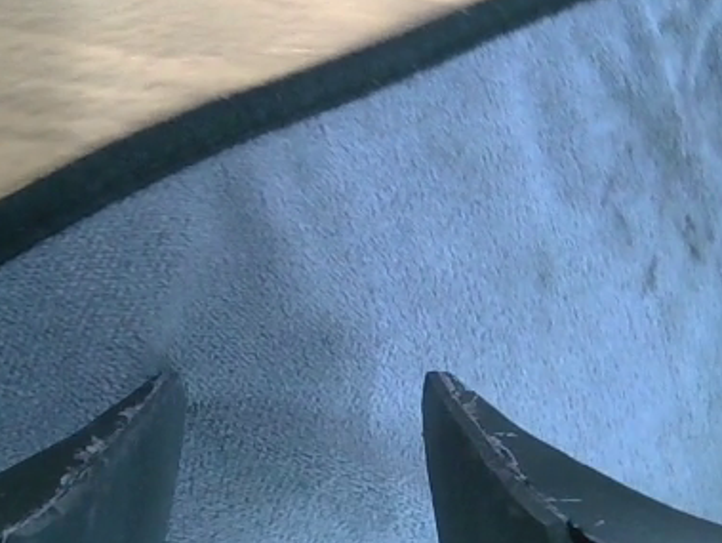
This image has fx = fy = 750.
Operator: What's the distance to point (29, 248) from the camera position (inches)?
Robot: That's 5.3 inches.
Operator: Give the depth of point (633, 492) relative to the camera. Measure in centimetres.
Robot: 8.9 centimetres.
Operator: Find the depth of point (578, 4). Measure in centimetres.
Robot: I'd estimate 21.1 centimetres.
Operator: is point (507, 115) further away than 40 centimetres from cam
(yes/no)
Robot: No
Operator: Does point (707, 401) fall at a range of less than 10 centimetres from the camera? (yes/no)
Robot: No
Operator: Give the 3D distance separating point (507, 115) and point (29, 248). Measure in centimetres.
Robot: ~12.2 centimetres
